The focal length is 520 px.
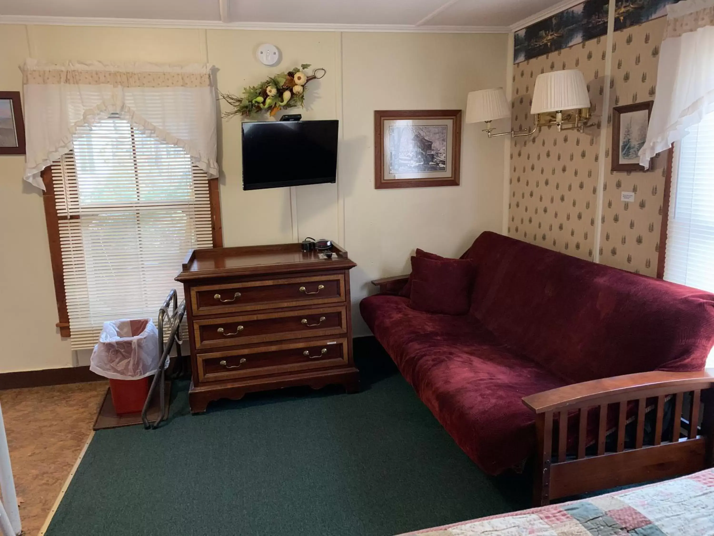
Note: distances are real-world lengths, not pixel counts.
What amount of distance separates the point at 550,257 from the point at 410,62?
1755 mm

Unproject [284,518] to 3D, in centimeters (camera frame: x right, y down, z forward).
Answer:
(-32, 108, 226)

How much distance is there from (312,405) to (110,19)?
2.74 metres

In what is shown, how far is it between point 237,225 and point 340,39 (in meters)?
1.49

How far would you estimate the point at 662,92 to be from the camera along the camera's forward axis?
238 centimetres

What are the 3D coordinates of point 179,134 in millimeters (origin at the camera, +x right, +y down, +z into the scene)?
(-1178, -885, 3463)

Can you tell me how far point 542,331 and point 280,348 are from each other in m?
1.55

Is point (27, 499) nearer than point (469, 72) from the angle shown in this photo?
Yes

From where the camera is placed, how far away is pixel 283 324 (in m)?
3.26

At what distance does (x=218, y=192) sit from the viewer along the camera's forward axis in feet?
11.9

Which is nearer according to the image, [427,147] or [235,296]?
[235,296]

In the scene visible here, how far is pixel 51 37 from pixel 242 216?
1.61 metres

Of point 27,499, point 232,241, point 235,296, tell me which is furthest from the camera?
point 232,241

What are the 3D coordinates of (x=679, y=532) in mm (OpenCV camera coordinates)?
(795, 651, 1288)

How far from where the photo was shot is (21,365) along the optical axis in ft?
11.9

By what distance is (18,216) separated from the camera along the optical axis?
3.45m

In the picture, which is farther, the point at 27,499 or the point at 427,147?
the point at 427,147

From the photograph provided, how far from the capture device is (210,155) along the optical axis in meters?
3.51

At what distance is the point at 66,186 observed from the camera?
3.43 metres

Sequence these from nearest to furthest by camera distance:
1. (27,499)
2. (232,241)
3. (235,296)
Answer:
(27,499) → (235,296) → (232,241)

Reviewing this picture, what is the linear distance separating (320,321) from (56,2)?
7.83 ft

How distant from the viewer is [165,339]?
143 inches

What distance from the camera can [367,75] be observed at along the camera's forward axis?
373cm
